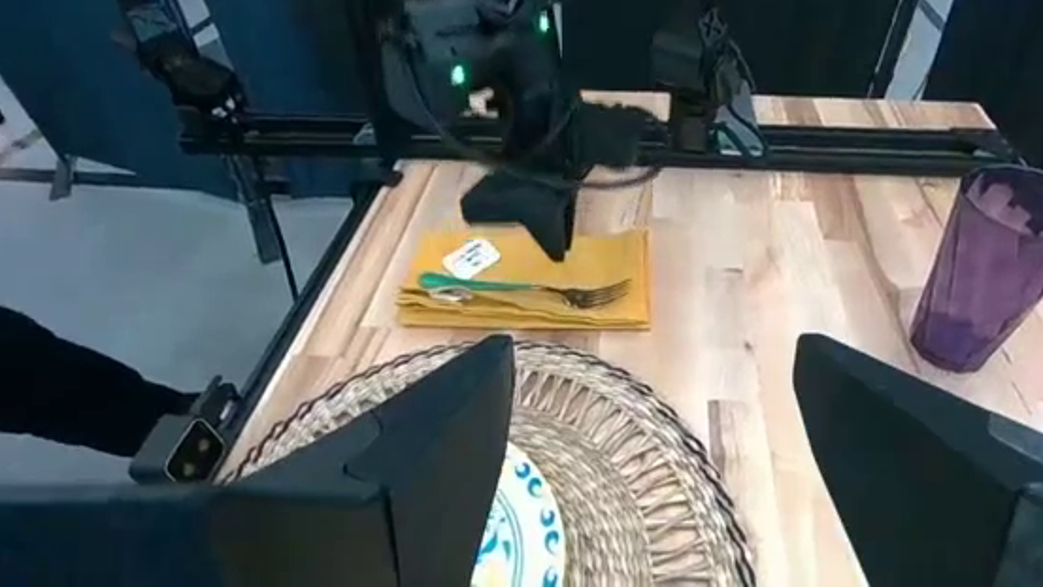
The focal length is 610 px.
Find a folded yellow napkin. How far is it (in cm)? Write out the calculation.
Location: (612, 267)
Opposite edges: (408, 277), (649, 280)
Apparent size = √((649 - 408)² + (280 - 277)²) = 241 px
True size ≈ 22.7 cm
Distance from the camera = focal length · true size / apparent size = 610 · 22.7 / 241 = 57.5 cm
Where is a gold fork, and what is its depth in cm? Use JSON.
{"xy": [579, 297], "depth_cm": 55.6}
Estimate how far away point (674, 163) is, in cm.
73.6
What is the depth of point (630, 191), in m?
0.703
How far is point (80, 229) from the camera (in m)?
1.828
